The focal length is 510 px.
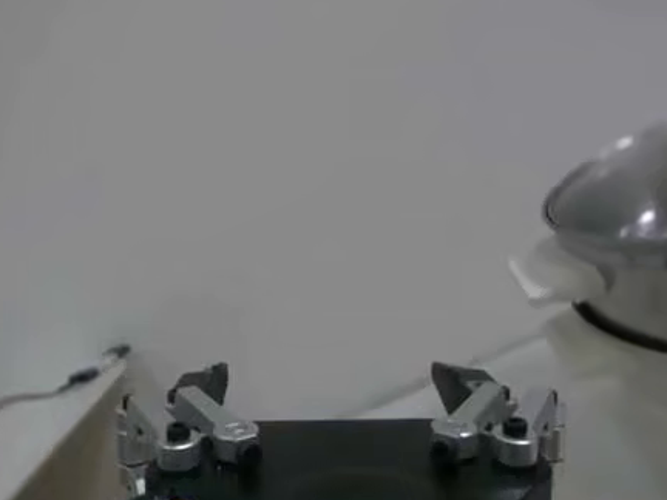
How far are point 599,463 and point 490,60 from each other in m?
0.43

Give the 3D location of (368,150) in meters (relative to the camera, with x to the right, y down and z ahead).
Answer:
(0.041, -0.120, 0.617)

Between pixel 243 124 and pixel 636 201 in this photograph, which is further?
pixel 243 124

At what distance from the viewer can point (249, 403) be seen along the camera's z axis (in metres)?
0.69

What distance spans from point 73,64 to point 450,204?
491mm

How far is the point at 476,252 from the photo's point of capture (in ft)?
2.11

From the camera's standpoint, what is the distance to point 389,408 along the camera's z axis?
65.7cm

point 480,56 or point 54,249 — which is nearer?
point 480,56

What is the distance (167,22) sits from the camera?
23.19 inches

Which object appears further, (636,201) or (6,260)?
(6,260)

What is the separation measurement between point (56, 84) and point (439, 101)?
46.6cm

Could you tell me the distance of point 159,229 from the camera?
0.64m

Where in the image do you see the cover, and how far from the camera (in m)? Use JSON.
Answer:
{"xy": [647, 196], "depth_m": 0.424}

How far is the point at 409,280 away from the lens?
650 mm

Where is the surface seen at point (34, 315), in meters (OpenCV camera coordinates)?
(-0.408, 0.089, 0.666)

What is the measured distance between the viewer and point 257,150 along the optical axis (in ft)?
2.03

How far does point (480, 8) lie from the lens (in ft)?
1.91

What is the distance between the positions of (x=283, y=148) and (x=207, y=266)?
0.18 meters
